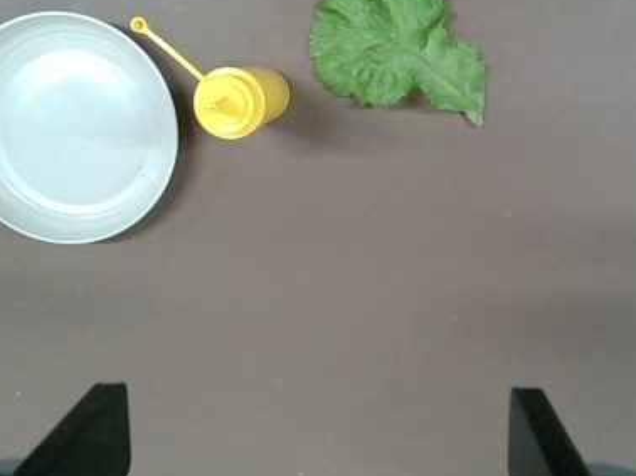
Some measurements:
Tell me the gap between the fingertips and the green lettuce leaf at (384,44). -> 16.6 in
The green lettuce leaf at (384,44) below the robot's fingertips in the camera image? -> no
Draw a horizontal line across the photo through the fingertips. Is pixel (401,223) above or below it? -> above
